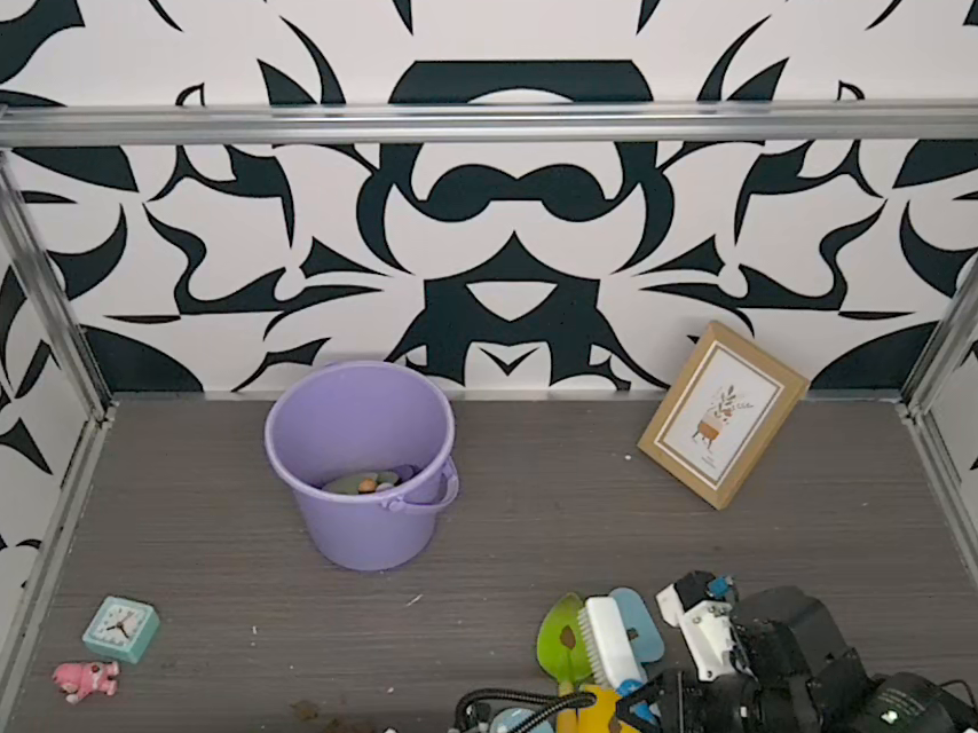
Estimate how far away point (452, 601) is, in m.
1.03
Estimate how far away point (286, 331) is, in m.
1.18
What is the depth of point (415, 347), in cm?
121.0
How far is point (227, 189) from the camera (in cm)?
101.5
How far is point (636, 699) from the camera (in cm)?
76.3
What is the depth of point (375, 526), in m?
1.04
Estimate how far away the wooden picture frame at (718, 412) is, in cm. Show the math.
True size ≈ 19.7 cm
Endpoints: (673, 478), (763, 347)
Apparent size = √((763 − 673)² + (478 − 347)²) = 159 px
Focal length ≈ 870 px
Distance = focal length × true size ÷ apparent size = 870 × 19.7 ÷ 159 = 107.8 cm
